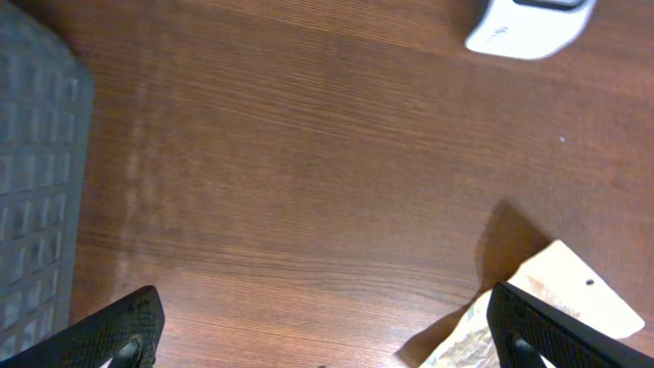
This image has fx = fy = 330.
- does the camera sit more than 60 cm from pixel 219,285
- no
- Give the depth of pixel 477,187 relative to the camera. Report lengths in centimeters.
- 36.8 cm
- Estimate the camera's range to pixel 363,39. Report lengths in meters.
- 0.347 m
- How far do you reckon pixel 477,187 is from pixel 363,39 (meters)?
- 0.203 m
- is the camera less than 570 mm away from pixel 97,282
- yes
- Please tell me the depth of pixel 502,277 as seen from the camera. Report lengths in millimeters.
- 380 mm
